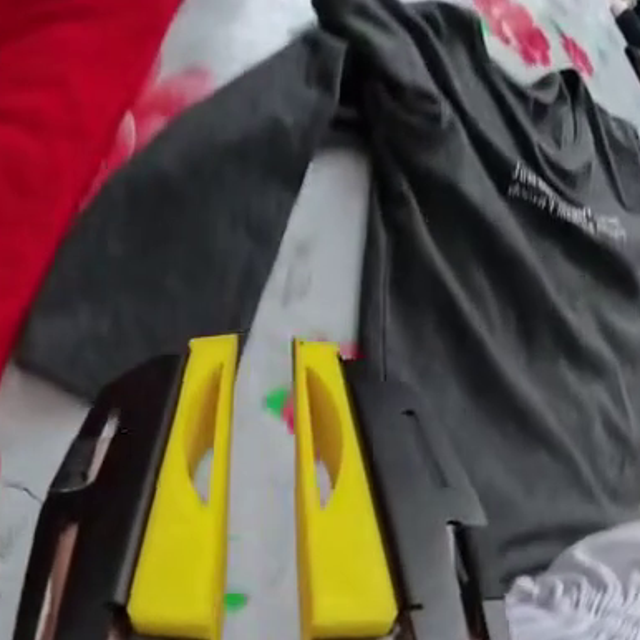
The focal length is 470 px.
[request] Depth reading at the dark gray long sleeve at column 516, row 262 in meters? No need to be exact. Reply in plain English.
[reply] In this image, the depth of the dark gray long sleeve at column 516, row 262 is roughly 0.38 m.
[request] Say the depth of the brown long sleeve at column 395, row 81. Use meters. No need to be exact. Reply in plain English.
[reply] The camera can't see the brown long sleeve from here.
